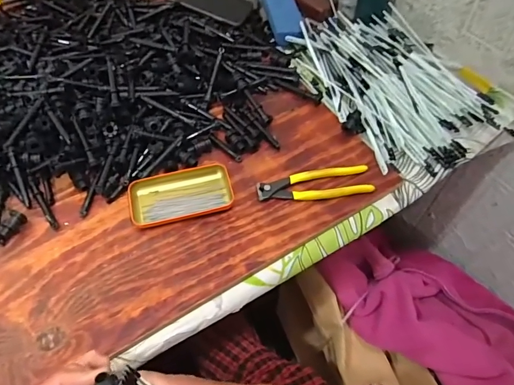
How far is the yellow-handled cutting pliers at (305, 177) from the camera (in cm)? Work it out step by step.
Opposite edges: (257, 184), (367, 171)
Actual size across the view ≈ 15.9 cm
Size in pixels = √((367 - 257)² + (184 - 171)²) = 111 px
Focal length ≈ 400 px
Distance from the camera = focal length · actual size / size in pixels = 400 · 15.9 / 111 = 57.3 cm
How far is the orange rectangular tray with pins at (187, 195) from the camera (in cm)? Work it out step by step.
Opposite edges: (129, 207), (231, 183)
Actual size across the view ≈ 14.9 cm
Size in pixels = √((231 - 129)² + (207 - 183)²) = 105 px
Distance from the camera = focal length · actual size / size in pixels = 400 · 14.9 / 105 = 56.8 cm
